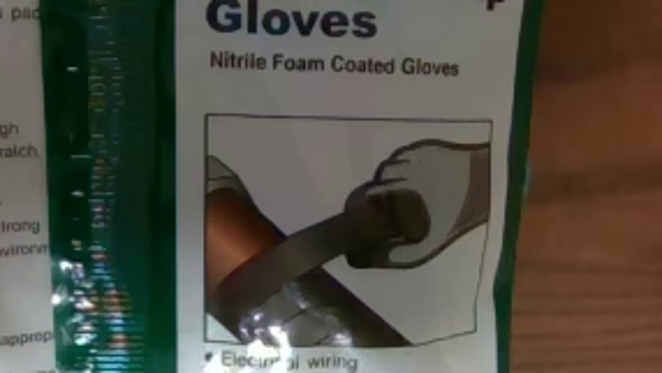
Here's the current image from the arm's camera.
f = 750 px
**Question:** camera to point (x=227, y=269) distance pls
A rough figure will do.
**Answer:** Roughly 124 mm.

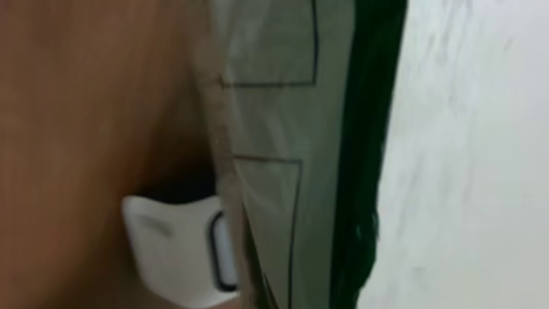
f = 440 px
**Question:** camera to point (x=525, y=150) distance pls
A rough figure will do.
**Answer:** Roughly 279 mm.

